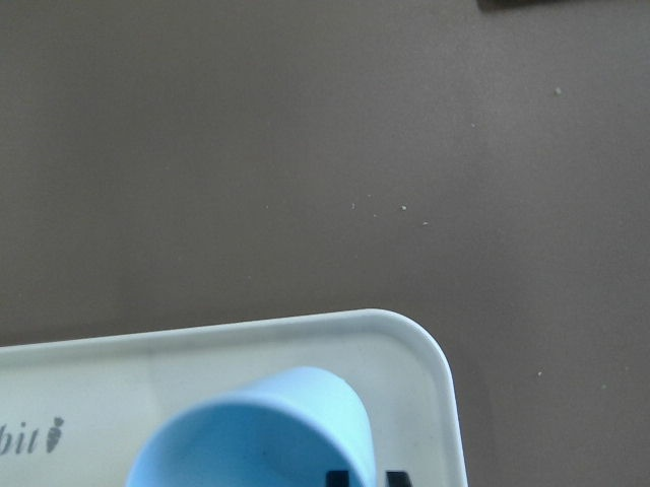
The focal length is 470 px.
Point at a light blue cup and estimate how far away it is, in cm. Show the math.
Position in the image: (295, 426)
Endpoints: (163, 427), (369, 427)
Apparent span = 369 - 163 = 206 px
Real span ≈ 9.4 cm
Depth = focal length * real span / apparent span = 470 * 9.4 / 206 = 21.4 cm
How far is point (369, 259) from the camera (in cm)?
23.1
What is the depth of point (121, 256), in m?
0.248
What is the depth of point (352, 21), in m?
0.254
